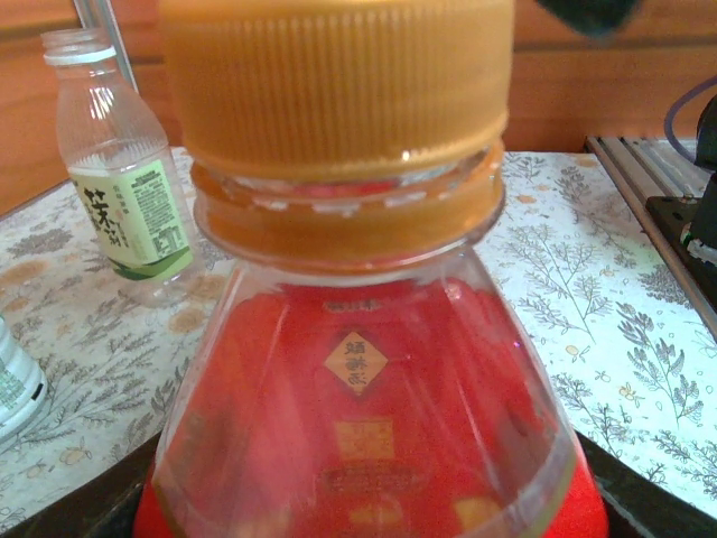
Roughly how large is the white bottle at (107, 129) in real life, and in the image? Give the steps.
Physical span: about 19.9 cm
Edge pixels: (66, 31), (178, 300)
Span in the image = sqrt((178 - 66)^2 + (300 - 31)^2) = 291 px
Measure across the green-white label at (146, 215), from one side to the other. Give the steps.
Physical span: about 6.0 cm
Edge pixels: (97, 233), (176, 206)
Span in the image = sqrt((176 - 97)^2 + (233 - 206)^2) = 83 px
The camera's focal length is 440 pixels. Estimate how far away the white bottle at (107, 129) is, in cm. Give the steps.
Depth = focal length * physical span / span in the image = 440 * 19.9 / 291 = 30.1 cm
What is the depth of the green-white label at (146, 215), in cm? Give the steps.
Depth = focal length * physical span / span in the image = 440 * 6.0 / 83 = 31.8 cm
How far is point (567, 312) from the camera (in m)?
0.326
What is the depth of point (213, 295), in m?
0.367
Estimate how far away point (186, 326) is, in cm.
33.7
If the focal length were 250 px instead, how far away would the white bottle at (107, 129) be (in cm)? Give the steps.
Depth = focal length * physical span / span in the image = 250 * 19.9 / 291 = 17.1 cm
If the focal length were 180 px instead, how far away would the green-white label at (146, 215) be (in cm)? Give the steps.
Depth = focal length * physical span / span in the image = 180 * 6.0 / 83 = 13.0 cm
